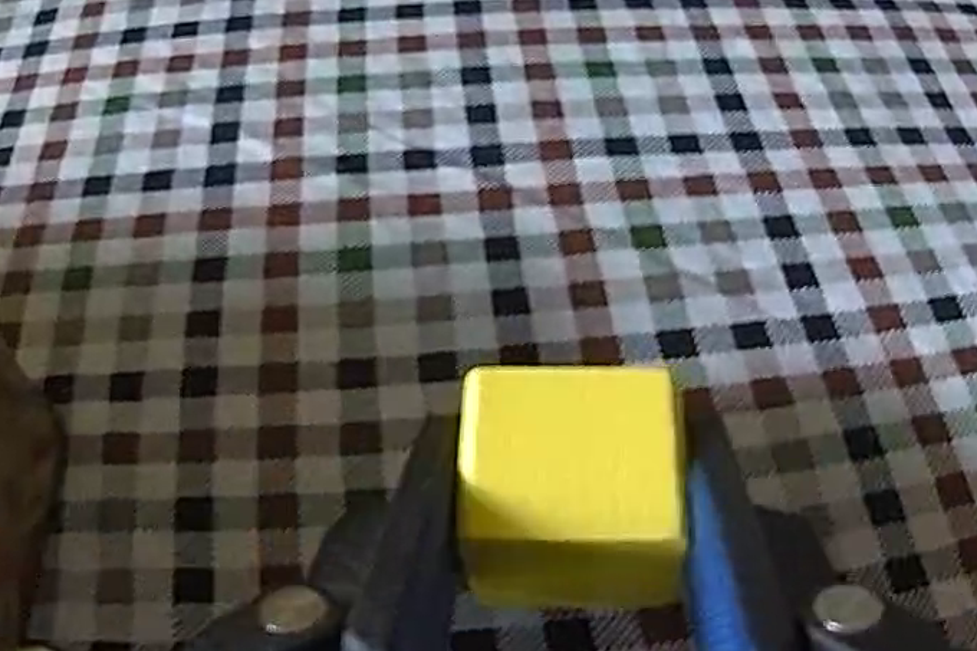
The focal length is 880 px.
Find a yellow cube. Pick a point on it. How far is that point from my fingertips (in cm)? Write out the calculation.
Where the fingertips would meet: at (565, 450), depth ≈ 13.1 cm
Yellow cube: at (573, 513), depth ≈ 10.0 cm
Ahead = object depth - fingertip depth = 10.0 - 13.1 = -3.1 cm
Right of the fingertips ≈ 0.1 cm
Down from the fingertips ≈ 0.0 cm
Straight-line distance = √(ahead² + right² + down²) = √((-3.1)² + 0.1² + 0.0²) = 3.1 cm
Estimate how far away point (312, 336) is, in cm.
14.6
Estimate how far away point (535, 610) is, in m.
0.118
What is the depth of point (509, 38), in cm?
20.0
